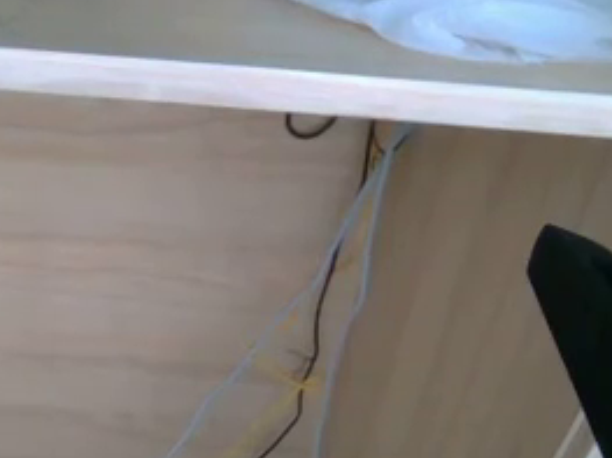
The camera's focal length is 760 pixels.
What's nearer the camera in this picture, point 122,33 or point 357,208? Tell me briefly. Point 122,33 is nearer.
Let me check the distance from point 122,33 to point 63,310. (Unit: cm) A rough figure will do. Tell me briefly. Just about 70 cm.
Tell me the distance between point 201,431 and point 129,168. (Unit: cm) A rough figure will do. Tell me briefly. approx 44 cm
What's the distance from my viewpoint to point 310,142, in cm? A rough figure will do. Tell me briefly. Close to 86 cm.
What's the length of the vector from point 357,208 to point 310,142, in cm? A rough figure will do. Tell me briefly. I'd say 9 cm.
